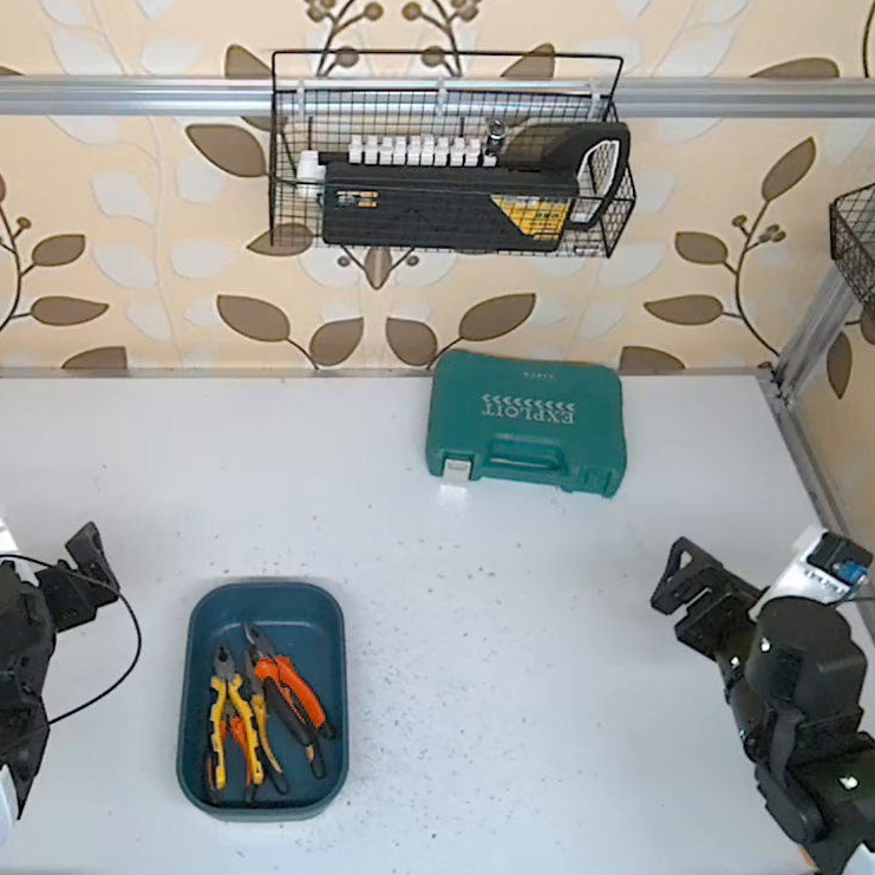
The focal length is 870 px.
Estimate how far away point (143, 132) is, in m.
0.989
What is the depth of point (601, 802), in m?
0.865
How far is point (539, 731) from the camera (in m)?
0.907
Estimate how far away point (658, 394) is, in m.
1.218
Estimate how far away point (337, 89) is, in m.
0.925
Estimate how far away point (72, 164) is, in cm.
101.0
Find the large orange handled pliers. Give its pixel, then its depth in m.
(286, 686), 0.915 m
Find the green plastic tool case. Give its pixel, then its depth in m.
(490, 416), 1.122 m
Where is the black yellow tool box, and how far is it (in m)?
(523, 201), 0.853 m
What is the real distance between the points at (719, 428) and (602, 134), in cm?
51.9
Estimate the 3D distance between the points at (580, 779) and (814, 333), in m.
0.720
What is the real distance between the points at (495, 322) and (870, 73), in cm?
49.5
